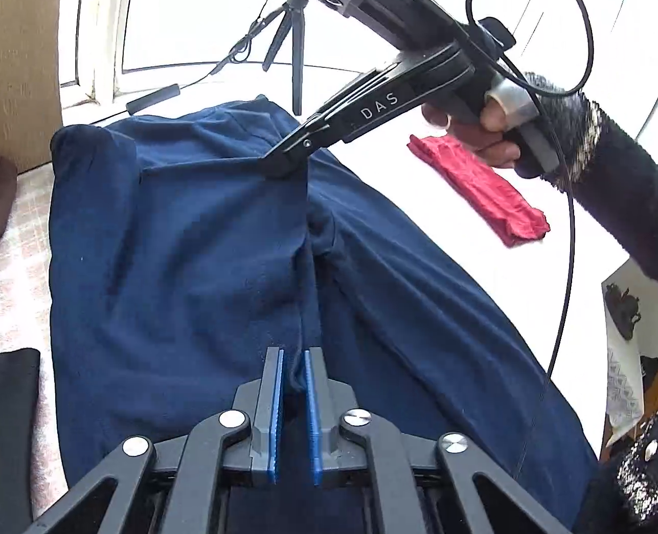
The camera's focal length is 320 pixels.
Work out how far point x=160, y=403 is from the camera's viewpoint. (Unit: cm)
11.5
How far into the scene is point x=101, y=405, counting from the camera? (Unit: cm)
10.5
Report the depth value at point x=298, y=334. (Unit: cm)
15.5
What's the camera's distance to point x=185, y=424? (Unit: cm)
11.2
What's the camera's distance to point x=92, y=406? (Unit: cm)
10.4
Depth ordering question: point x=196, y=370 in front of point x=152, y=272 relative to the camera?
Yes
